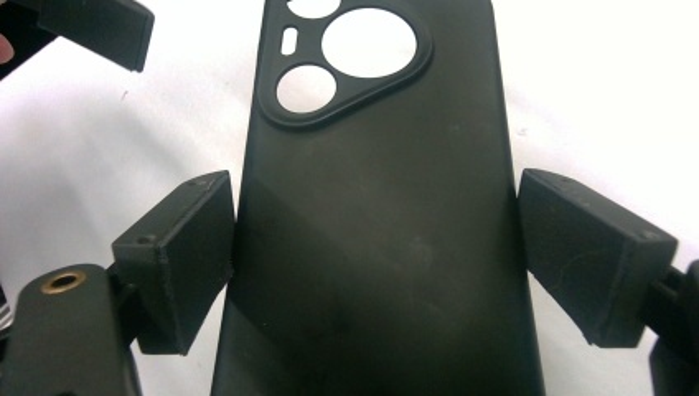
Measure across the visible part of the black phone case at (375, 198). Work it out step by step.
True span ~ 7.5 cm
Edges: (241, 198), (515, 198)
Span in the image = 515 - 241 = 274 px
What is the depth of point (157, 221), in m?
0.072
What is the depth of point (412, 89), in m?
0.107
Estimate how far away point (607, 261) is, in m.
0.068
